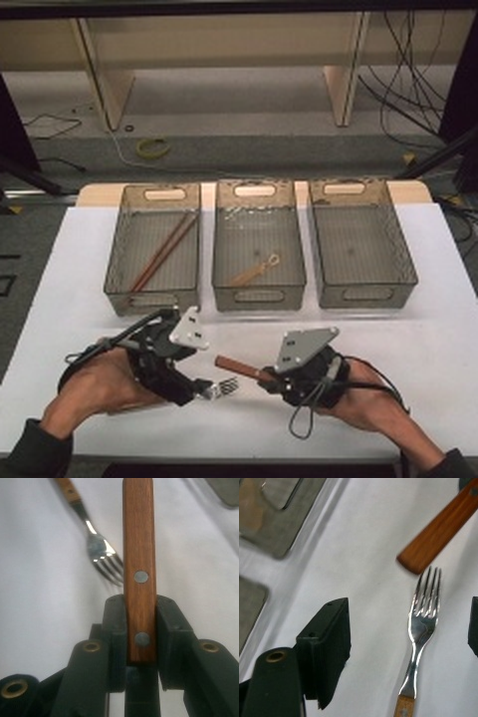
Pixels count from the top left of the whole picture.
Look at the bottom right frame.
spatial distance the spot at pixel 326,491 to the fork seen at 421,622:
16.6 cm
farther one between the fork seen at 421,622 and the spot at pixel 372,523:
the spot at pixel 372,523
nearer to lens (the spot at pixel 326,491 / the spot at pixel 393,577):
the spot at pixel 393,577
